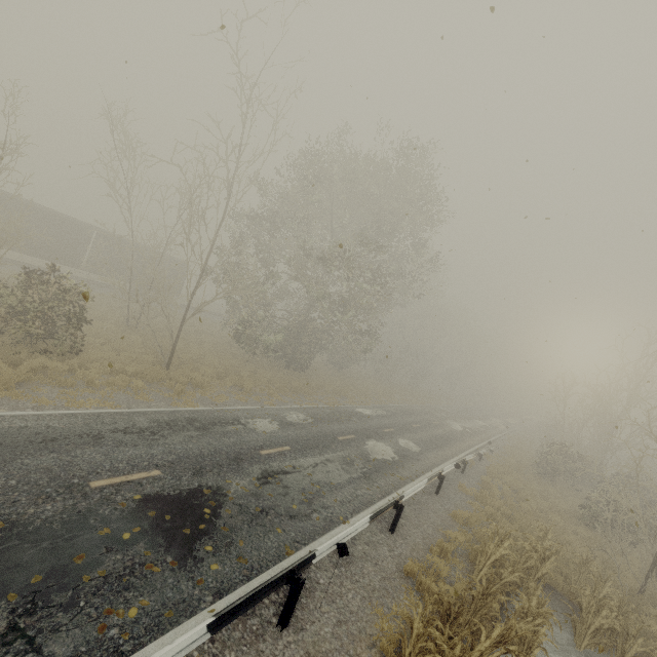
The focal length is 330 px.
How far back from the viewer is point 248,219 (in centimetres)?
2305

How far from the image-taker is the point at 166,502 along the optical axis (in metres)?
7.29

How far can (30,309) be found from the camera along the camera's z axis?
12477 millimetres

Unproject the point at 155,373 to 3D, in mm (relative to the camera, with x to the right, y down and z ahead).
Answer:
(-7495, 1935, 14234)

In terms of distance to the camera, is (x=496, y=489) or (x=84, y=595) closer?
(x=84, y=595)

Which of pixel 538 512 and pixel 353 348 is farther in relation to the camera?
pixel 353 348

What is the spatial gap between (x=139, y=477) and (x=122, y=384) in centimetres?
607

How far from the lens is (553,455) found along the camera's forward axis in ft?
75.2

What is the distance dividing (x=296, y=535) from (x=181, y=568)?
2.85m

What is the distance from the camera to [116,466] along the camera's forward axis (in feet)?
25.6

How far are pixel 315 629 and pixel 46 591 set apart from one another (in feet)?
14.3

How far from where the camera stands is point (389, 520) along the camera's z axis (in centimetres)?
1049

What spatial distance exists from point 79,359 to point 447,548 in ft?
48.9

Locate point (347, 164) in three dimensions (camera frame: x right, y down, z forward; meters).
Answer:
(1.24, -10.69, 21.44)

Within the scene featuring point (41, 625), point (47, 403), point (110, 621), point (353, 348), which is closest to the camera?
point (41, 625)

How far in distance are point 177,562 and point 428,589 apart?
5.87 metres

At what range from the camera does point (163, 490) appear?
7.62 m

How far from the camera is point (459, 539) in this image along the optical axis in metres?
10.2

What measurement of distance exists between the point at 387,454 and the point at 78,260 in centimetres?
2884

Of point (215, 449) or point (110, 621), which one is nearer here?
point (110, 621)

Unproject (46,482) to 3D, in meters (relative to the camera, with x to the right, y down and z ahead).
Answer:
(-5.63, 3.09, 6.56)

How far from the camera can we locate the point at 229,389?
17250 mm

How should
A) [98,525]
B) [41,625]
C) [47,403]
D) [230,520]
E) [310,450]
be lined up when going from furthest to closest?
[310,450] → [47,403] → [230,520] → [98,525] → [41,625]
